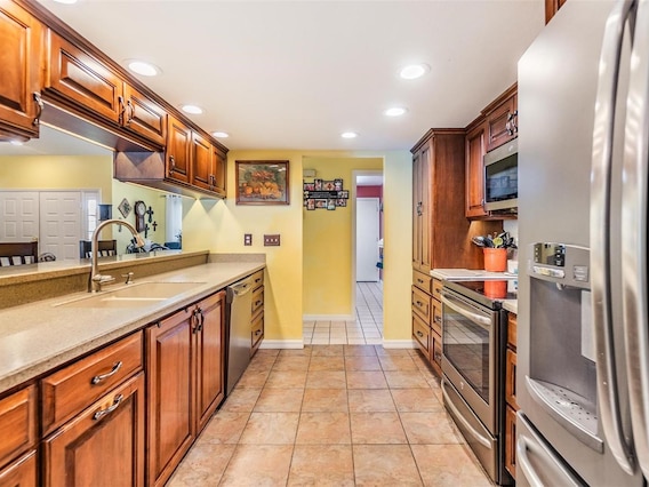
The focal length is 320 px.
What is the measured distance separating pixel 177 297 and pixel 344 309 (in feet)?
10.5

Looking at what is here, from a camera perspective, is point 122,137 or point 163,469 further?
point 122,137

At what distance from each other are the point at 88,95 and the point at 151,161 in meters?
0.72

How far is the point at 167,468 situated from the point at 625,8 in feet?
7.14

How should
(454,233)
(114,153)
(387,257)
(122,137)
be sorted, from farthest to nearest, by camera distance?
(387,257), (454,233), (114,153), (122,137)

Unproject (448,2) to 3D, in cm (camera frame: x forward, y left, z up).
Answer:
(127, -50, 96)

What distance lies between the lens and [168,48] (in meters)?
1.64

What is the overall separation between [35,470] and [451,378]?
1.98 m

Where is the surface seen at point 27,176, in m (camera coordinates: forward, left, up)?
(3.35, 2.93, 0.66)

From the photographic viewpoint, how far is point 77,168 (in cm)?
302

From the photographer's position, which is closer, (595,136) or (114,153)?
(595,136)

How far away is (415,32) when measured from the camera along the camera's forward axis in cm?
145

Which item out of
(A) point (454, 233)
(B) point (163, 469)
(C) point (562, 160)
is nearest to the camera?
(C) point (562, 160)

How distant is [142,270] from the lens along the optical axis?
2461mm

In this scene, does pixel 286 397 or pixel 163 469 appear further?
pixel 286 397

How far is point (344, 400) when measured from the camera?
2.39m

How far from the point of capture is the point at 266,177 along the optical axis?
3.58 metres

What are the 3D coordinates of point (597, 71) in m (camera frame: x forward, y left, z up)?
(0.64, -0.56, 0.35)

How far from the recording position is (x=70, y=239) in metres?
3.26

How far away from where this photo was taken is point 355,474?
65.1 inches

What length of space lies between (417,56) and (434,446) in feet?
7.10

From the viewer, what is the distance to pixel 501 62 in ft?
5.56

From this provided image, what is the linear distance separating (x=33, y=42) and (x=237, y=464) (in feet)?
7.00
